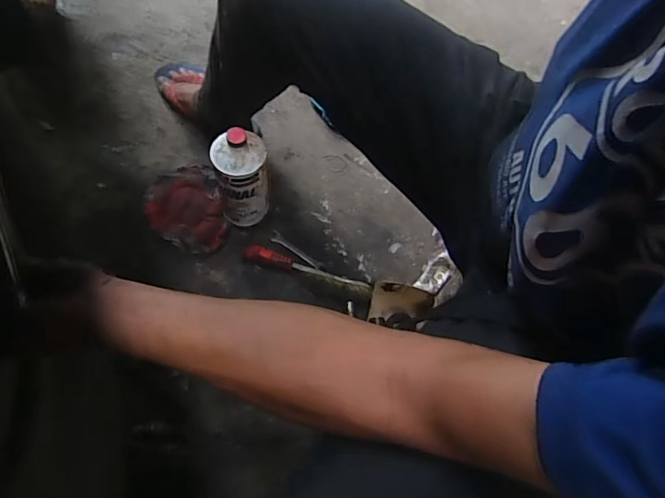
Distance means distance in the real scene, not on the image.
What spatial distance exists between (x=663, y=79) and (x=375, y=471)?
0.252 metres

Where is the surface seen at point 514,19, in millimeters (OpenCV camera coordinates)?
(440, -562, 1144)

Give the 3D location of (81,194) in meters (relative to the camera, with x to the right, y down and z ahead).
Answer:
(-0.467, -0.101, 0.796)

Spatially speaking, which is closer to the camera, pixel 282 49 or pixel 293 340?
pixel 293 340

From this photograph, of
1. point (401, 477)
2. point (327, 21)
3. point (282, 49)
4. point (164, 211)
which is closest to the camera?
point (401, 477)

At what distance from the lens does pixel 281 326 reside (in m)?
0.331

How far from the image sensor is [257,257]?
0.805 m

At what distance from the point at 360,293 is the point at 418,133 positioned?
1.135 ft

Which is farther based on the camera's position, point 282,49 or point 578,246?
point 282,49

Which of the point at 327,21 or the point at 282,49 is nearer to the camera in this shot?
the point at 327,21

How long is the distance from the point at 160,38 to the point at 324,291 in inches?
28.11

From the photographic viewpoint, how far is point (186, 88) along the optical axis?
2.876ft

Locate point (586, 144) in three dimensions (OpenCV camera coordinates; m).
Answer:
(0.128, -0.053, 0.241)

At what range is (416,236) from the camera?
0.859 meters

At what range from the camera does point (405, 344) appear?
32.1cm

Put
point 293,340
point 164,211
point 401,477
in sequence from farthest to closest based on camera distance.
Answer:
point 164,211 → point 293,340 → point 401,477

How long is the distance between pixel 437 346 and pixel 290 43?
0.350 meters

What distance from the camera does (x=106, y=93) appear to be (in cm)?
92.0

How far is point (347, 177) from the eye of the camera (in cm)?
89.8

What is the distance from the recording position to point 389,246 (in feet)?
2.773

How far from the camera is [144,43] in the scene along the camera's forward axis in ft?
3.264

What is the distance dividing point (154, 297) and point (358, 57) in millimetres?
320

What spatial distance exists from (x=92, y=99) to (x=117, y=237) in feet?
1.161
